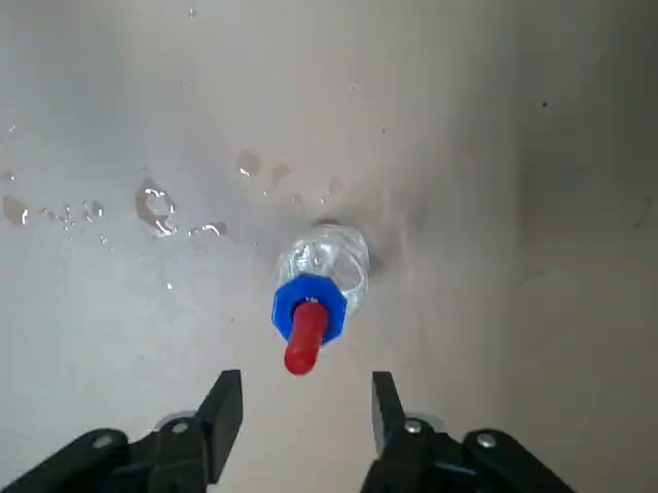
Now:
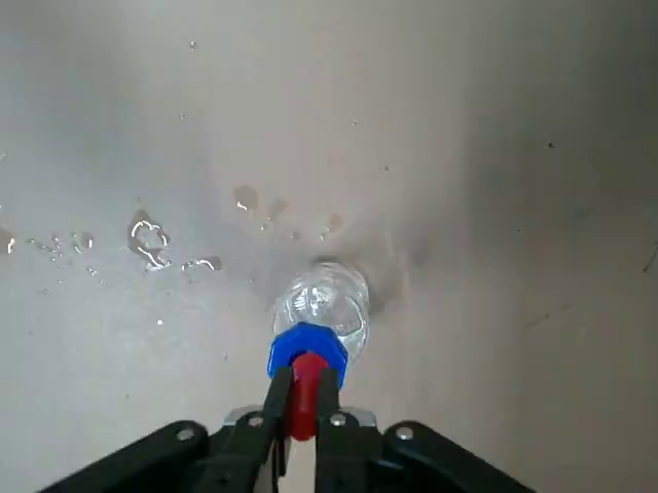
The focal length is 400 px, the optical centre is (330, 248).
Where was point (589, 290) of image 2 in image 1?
[581, 247]
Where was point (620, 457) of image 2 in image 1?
[608, 406]
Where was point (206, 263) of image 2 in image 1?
[211, 228]
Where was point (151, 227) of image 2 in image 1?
[158, 194]
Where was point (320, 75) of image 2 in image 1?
[318, 40]
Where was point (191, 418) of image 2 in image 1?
[202, 377]
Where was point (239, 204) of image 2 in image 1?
[241, 171]
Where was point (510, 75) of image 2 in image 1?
[505, 36]
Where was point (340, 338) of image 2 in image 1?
[340, 290]
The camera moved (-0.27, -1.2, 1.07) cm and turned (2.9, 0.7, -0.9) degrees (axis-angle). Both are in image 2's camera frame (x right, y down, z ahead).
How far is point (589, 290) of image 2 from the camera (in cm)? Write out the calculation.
In image 1: (581, 247)
Lens distortion: small
With the camera's turn undone = (581, 247) rotated by (-2.9, -0.7, 0.9) degrees = (574, 271)
Disparity in y = 271 − 290 = -19 px
Pixels from centre = 271 − 248 = 23 px
Depth = (focal length × move down − pixels from centre × move ahead) / disparity = (400 × (-1.2) − 23 × 1.07) / (-19) = (-480 − 24.61) / (-19) = -504.61 / (-19) = 26.6 cm
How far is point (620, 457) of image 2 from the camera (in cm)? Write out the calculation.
In image 1: (608, 406)
Lens distortion: small
With the camera's turn undone = (608, 406) rotated by (-2.9, -0.7, 0.9) degrees = (604, 433)
Disparity in y = 433 − 457 = -24 px
Pixels from centre = 433 − 248 = 185 px
Depth = (focal length × move down − pixels from centre × move ahead) / disparity = (400 × (-1.2) − 185 × 1.07) / (-24) = (-480 − 197.95) / (-24) = -677.95 / (-24) = 28.2 cm
